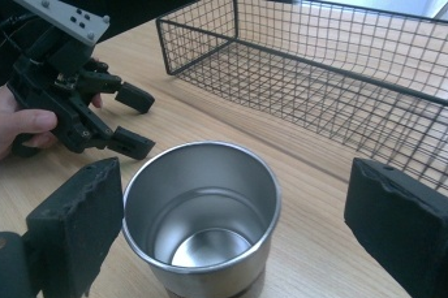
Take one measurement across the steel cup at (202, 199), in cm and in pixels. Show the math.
True size ≈ 8.3 cm
Endpoints: (177, 294), (218, 142)
Apparent size = sqrt((218 - 177)^2 + (294 - 142)^2) = 157 px
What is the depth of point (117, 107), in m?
0.361
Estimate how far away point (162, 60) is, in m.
0.446
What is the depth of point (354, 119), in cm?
29.1
